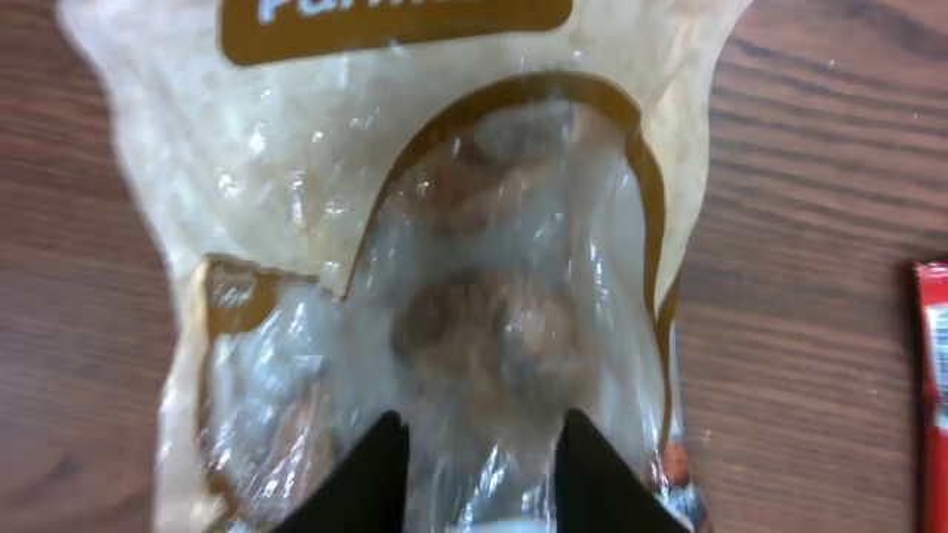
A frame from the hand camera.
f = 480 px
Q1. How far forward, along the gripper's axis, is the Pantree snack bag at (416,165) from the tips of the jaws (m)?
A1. Approximately 0.049 m.

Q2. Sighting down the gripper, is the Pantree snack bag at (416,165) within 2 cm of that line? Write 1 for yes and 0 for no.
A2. 0

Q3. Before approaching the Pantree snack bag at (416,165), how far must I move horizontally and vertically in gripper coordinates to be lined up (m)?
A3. 0.014 m left; 0.042 m up.

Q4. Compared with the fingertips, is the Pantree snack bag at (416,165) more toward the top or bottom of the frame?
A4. Top.

